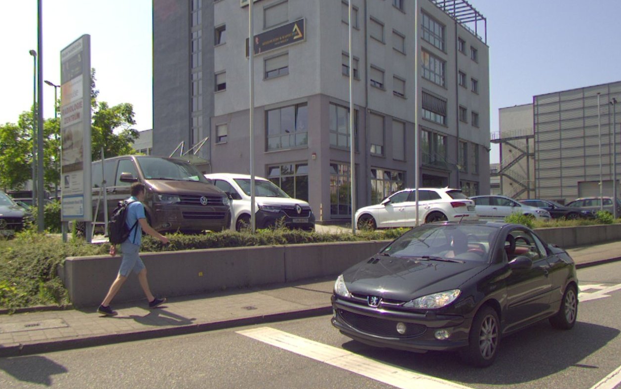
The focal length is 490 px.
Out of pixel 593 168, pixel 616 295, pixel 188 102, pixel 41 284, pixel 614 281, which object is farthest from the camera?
pixel 593 168

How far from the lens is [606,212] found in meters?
28.9

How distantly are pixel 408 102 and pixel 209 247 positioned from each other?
2885 cm

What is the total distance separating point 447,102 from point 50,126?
3038 centimetres

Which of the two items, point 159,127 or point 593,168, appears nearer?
point 159,127

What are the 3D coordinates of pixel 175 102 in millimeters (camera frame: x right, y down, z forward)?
(-9555, -6294, 34004)

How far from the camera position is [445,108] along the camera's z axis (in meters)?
40.6

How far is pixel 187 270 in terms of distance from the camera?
771cm

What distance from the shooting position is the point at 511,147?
7108 centimetres

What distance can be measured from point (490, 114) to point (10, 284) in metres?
48.7

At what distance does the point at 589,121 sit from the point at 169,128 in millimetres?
50042

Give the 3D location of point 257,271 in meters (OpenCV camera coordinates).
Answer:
(-0.96, 1.35, 8.83)

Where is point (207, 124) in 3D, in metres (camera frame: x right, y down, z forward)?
(-6.89, -4.45, 32.00)

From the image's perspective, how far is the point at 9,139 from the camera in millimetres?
25794

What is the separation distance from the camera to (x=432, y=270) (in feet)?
16.7

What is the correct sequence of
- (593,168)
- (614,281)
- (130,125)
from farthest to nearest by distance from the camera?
1. (593,168)
2. (130,125)
3. (614,281)

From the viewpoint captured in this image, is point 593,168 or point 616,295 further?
point 593,168

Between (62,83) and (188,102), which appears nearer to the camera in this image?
(62,83)

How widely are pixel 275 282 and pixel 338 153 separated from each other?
1935 cm

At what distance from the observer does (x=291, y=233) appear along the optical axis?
10163 millimetres

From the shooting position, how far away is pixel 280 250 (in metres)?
9.33

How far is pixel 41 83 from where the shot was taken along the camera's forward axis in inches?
398

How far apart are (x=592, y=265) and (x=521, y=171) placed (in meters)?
58.2
